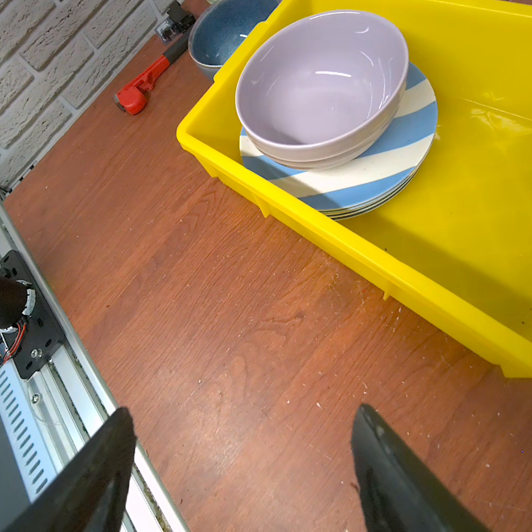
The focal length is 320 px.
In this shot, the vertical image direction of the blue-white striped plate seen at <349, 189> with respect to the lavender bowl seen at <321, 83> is down.
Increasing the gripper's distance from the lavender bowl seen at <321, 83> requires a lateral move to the left.
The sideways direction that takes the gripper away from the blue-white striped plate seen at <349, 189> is left.
